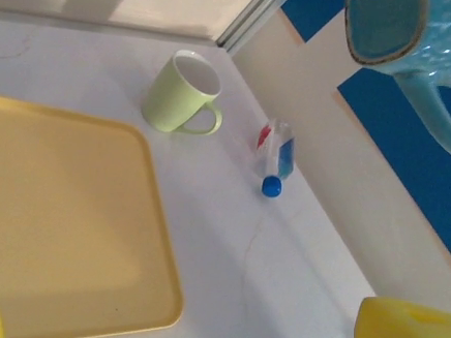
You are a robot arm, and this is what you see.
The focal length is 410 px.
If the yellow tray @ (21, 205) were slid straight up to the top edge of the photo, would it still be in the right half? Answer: No
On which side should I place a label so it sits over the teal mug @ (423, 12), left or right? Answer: Right
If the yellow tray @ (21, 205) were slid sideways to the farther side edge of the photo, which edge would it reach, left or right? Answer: Right
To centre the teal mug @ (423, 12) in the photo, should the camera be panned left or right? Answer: Right
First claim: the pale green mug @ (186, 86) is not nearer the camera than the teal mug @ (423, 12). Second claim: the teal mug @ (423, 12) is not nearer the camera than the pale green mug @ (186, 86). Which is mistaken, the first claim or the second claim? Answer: The second claim
